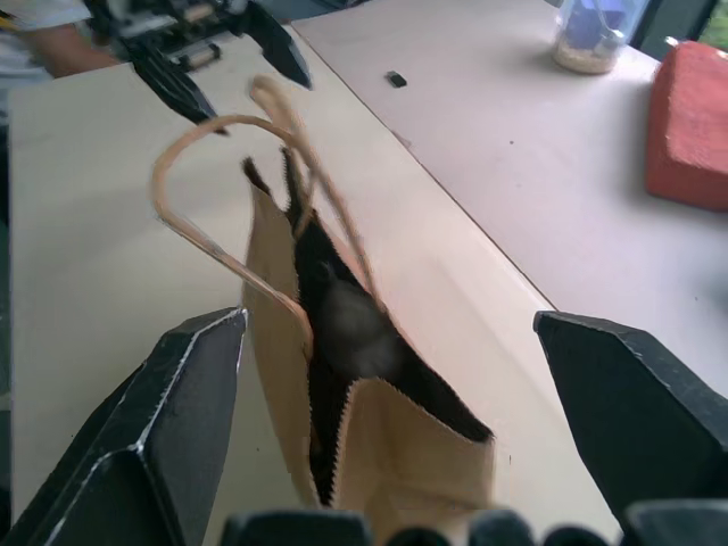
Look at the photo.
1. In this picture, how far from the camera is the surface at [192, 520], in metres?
0.068 m.
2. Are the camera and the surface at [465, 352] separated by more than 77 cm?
No.
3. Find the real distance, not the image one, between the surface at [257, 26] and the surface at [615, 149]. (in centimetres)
39.1 cm.
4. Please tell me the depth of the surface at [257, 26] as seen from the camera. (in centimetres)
28.4 cm.
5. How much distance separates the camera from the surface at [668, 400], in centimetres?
6.4 cm.
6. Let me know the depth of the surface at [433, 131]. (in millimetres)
500 mm.
